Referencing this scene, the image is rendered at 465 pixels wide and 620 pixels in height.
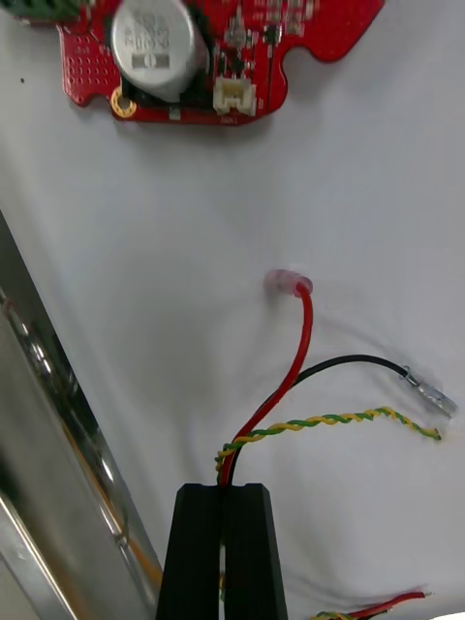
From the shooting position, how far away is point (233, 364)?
0.379 feet

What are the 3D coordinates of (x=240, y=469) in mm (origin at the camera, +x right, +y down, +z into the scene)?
(6, 54, 129)

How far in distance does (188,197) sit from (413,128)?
5.8 centimetres

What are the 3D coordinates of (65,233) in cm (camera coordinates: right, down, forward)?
(-4.3, -2.0, 10.2)

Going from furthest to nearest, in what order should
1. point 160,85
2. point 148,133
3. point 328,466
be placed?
point 328,466
point 148,133
point 160,85

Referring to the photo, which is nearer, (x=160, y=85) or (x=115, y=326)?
(x=160, y=85)

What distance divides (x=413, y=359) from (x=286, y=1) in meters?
0.097

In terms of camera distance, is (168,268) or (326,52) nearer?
(326,52)

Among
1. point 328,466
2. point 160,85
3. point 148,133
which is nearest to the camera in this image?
point 160,85

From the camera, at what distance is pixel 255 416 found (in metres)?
0.119

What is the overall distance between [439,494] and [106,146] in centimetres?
15.3

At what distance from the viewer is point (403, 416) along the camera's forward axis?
12.1cm

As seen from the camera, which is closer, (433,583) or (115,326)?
(115,326)

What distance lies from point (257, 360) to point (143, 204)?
5.5 cm

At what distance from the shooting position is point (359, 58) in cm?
8.9

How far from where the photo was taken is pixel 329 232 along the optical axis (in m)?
0.102

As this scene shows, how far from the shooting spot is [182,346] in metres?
0.113

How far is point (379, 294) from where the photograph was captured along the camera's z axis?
0.354 feet

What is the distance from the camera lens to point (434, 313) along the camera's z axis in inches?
4.32

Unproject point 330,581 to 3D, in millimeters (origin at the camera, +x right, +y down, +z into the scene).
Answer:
(41, 106, 147)

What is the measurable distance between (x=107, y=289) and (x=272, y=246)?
1.87 inches

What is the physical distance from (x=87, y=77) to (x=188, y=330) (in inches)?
2.65

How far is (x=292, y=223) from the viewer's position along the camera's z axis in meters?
0.101
